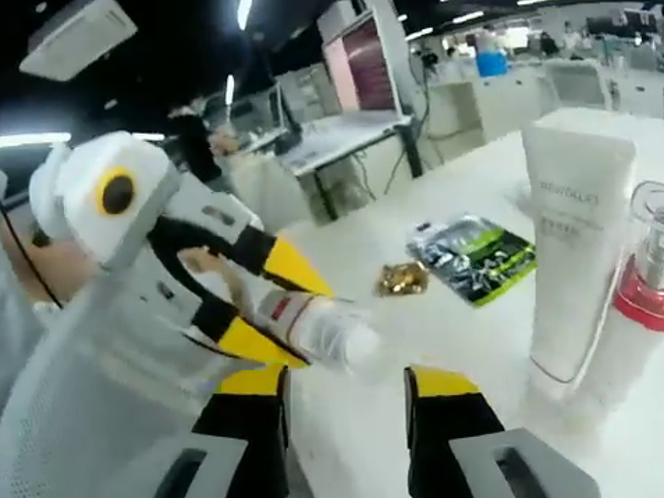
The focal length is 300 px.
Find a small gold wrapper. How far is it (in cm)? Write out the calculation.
Position in the image: (400, 278)
Endpoints: (379, 278), (428, 278)
Span in pixels = 428 − 379 = 49 px
Physical span ≈ 6.2 cm
Distance = focal length × physical span ÷ span in pixels = 300 × 6.2 ÷ 49 = 38.0 cm
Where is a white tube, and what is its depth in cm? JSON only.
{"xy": [579, 173], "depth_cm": 9.4}
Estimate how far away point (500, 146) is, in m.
0.644
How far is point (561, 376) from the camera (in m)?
0.142
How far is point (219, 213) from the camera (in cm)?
17.2
